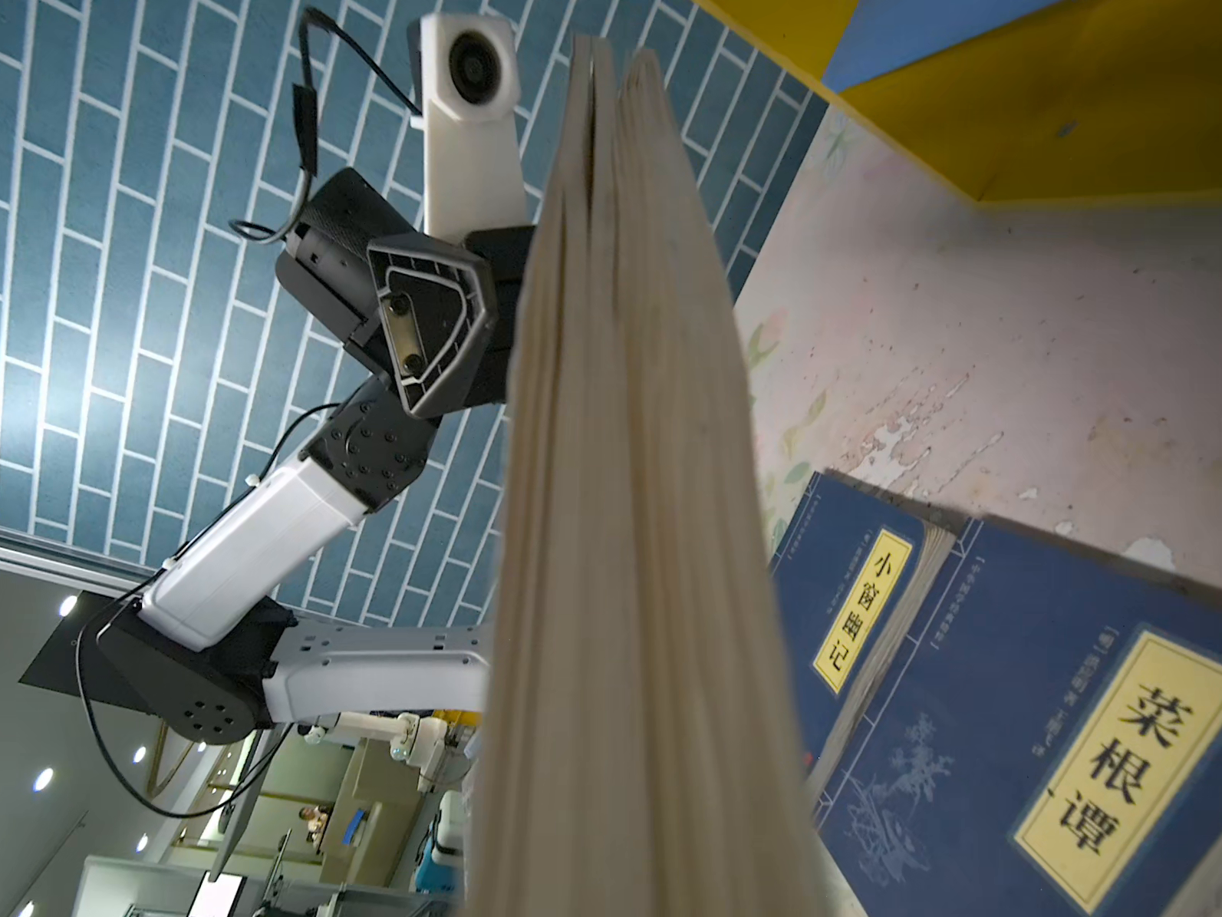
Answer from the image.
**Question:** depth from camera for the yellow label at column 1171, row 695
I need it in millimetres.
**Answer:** 180 mm

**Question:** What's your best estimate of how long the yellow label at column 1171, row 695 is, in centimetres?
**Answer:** 9.2 cm

